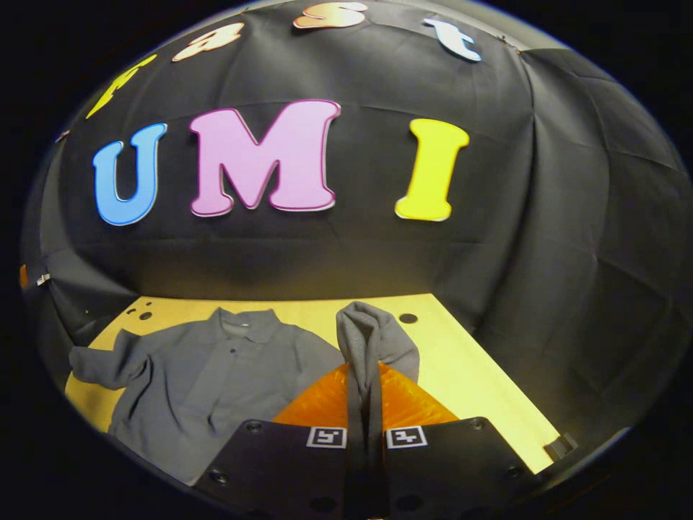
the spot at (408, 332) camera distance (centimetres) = 51.9
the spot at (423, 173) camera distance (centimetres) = 50.7
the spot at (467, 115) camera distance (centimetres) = 43.6
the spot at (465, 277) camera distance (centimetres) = 67.7
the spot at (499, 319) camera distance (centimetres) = 62.4
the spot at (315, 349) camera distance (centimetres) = 45.9
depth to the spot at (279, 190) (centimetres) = 48.0
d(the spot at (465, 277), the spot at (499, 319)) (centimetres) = 20.6
